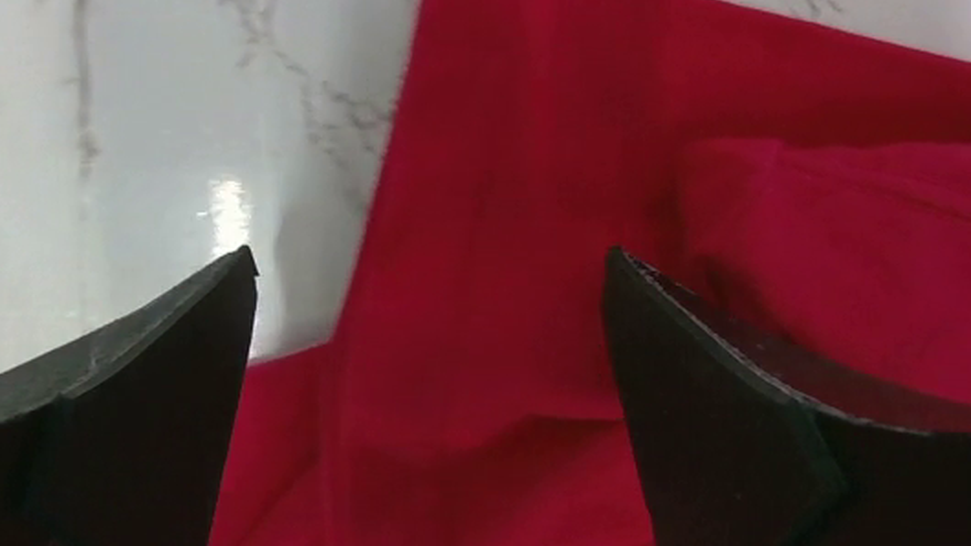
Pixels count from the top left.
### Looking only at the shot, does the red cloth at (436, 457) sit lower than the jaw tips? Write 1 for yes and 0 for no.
1

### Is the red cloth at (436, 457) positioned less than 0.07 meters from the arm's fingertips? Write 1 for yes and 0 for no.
1

